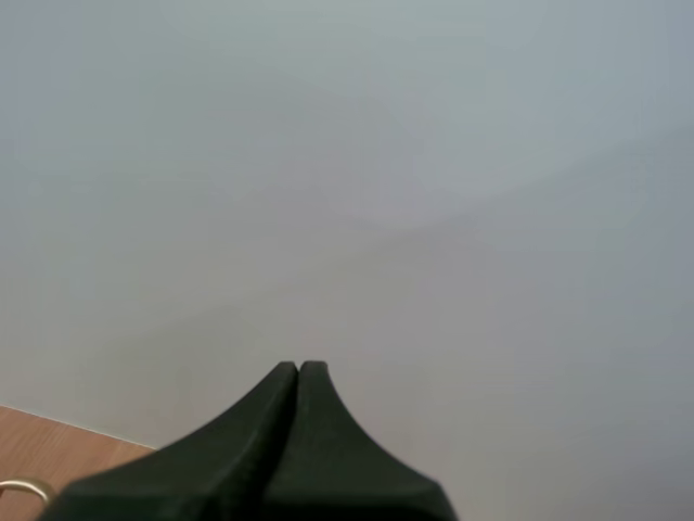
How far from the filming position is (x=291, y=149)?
0.807ft

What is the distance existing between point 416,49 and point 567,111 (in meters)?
0.081

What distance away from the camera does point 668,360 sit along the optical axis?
270 millimetres

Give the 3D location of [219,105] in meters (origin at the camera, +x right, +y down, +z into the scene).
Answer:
(-0.075, -0.091, 0.241)

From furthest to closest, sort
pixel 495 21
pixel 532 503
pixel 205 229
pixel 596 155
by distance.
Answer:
pixel 532 503 > pixel 205 229 > pixel 596 155 > pixel 495 21

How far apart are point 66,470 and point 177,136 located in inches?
14.64

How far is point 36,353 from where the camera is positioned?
15.93 inches

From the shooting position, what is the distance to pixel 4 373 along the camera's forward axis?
43.4cm

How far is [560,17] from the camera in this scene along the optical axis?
0.621ft

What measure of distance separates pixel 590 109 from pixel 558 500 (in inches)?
12.98

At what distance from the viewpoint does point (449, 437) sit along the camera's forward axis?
0.348m

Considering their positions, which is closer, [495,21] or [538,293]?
[495,21]

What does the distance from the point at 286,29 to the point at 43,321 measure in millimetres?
341

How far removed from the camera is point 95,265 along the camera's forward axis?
32.6 cm

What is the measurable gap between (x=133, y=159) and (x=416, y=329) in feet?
0.724

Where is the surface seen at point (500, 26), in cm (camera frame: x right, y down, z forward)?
(7.1, -11.2, 19.5)

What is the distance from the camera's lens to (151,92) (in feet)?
0.801

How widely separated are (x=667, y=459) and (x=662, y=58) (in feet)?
0.944

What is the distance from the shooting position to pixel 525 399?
12.22 inches

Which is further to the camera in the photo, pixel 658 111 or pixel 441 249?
pixel 441 249

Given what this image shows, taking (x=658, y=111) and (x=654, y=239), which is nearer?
(x=658, y=111)

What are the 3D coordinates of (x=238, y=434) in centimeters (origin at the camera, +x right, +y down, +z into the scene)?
(-1.9, 2.9, 7.0)

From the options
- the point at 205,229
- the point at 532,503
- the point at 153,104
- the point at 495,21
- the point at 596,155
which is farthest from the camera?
the point at 532,503
